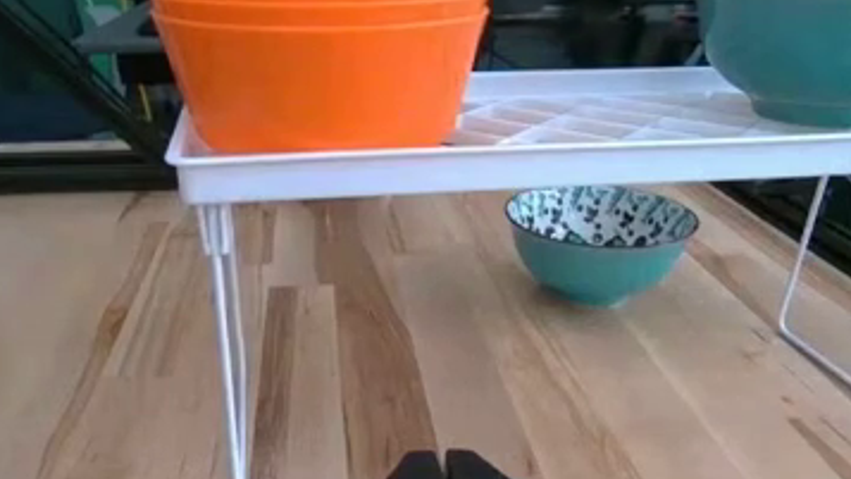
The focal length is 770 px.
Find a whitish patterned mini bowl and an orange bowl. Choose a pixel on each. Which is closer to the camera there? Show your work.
Whitish patterned mini bowl: at (616, 225), depth ≈ 51.6 cm
Orange bowl: at (289, 86), depth ≈ 25.6 cm
Depths: 25.6 < 51.6
Closer to the camera: orange bowl
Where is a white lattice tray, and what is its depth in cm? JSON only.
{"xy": [697, 141], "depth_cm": 27.5}
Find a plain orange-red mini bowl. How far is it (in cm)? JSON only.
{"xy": [451, 5], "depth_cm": 25.9}
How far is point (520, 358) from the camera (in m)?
0.44
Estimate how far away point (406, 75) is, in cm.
26.4
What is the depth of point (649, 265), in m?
0.46
